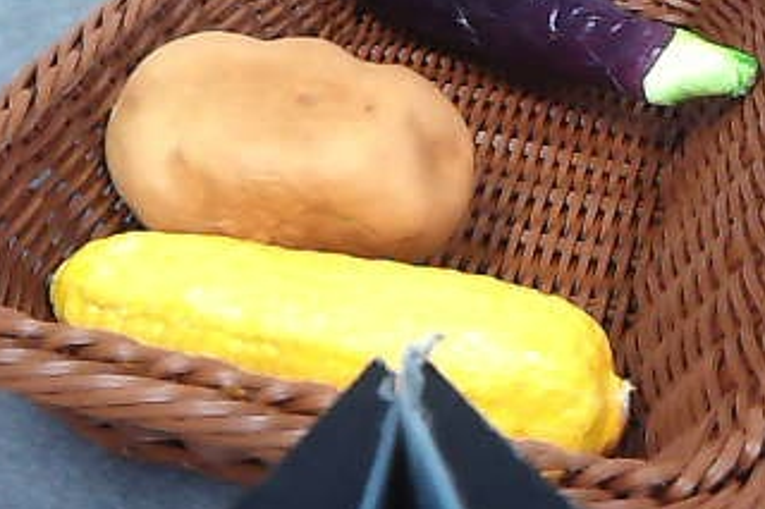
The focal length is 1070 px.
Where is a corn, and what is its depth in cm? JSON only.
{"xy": [335, 330], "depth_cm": 22.0}
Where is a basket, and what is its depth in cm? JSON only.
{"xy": [747, 206], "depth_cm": 24.9}
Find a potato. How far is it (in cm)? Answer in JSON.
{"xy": [292, 144], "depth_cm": 24.5}
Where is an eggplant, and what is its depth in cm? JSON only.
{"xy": [527, 3], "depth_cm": 33.5}
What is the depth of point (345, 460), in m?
0.101
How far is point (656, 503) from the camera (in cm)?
17.3
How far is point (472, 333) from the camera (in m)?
0.219
